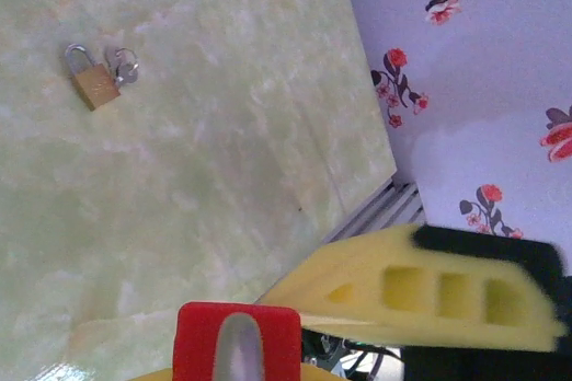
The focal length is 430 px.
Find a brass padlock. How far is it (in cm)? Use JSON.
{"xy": [95, 84], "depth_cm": 28.4}
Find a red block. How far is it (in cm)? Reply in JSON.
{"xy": [199, 320], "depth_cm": 7.0}
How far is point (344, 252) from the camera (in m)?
0.102
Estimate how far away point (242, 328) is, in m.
0.063
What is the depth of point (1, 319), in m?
0.238
